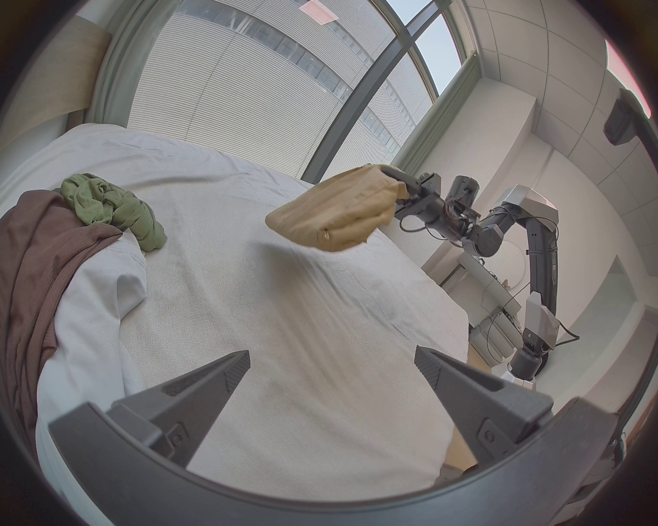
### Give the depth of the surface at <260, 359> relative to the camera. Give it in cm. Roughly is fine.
19 cm

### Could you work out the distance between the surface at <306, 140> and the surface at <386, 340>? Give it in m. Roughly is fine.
1.47 m

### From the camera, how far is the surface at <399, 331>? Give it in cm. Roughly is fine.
41 cm

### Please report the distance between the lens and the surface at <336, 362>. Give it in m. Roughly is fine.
0.25 m

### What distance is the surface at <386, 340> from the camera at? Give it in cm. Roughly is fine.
35 cm

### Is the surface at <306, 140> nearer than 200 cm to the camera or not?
Yes

